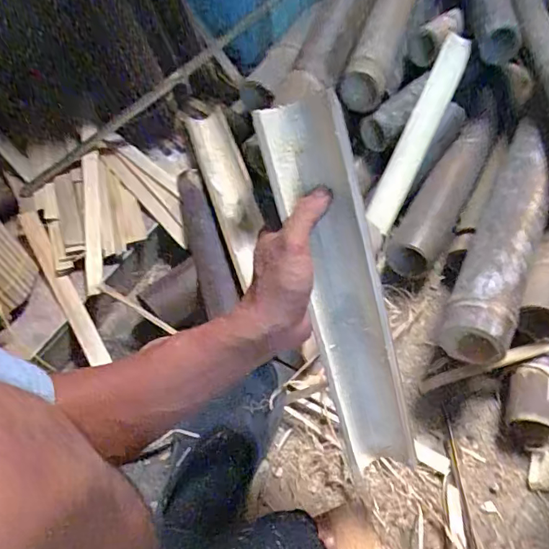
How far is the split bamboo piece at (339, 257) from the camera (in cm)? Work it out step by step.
Endpoints: (296, 101), (391, 460)
Actual span: about 34.1 cm
Span in pixels = sqrt((391 - 296)^2 + (460 - 101)^2) = 371 px
Focal length: about 480 px
Depth = focal length * actual span / span in pixels = 480 * 34.1 / 371 = 44.1 cm
